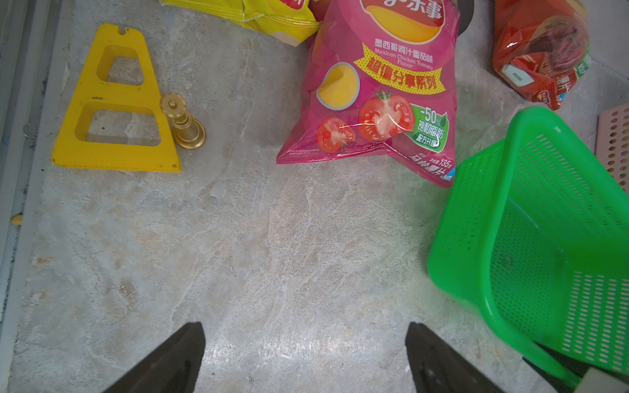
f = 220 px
From the camera's view, which way would the yellow triangle have to be slid to move it toward the gripper, right or left? Right
Relative to the yellow triangle, is a leftward gripper move in the camera view a move toward or away from it? Toward
